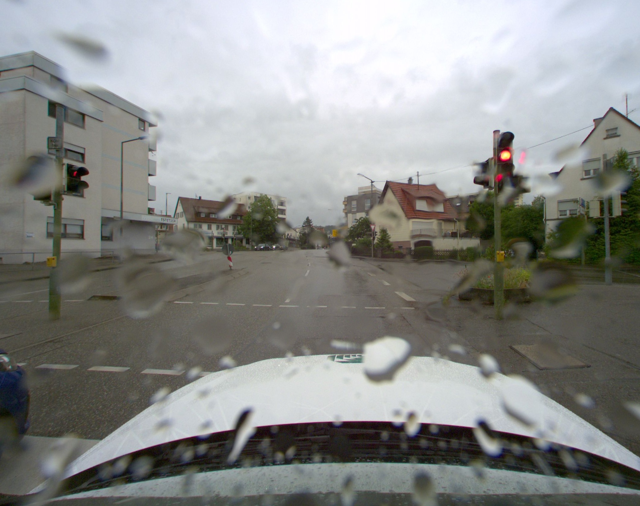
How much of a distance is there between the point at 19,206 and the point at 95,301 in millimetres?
20796

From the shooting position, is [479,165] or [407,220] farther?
[407,220]

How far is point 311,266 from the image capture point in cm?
1915

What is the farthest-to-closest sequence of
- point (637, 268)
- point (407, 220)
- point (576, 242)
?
point (407, 220)
point (576, 242)
point (637, 268)

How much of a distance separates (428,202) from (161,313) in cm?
3204

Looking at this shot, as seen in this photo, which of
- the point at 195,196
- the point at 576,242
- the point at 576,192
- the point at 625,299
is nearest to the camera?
the point at 625,299

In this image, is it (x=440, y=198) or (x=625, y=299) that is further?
(x=440, y=198)

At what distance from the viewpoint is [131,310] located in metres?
7.01

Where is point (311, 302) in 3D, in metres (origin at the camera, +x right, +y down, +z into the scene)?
(-0.17, 1.26, 7.72)

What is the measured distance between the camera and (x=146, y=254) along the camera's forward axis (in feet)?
105

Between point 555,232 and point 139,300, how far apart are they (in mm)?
24383

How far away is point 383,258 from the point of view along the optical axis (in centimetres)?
2840

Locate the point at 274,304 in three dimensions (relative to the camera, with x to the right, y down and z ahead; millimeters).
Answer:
(-1119, 1271, 7609)

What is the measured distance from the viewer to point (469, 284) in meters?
7.19

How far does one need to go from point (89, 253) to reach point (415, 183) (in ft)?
112

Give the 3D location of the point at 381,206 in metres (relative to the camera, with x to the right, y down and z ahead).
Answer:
(8.10, -5.87, 36.90)

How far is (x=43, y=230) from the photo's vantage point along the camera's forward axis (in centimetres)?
2288

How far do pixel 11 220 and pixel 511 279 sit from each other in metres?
30.2

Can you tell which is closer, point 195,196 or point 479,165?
point 479,165

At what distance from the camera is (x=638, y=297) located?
617cm

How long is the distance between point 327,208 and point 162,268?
4642 cm

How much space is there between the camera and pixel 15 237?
22.1 meters

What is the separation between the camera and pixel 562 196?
21047 millimetres
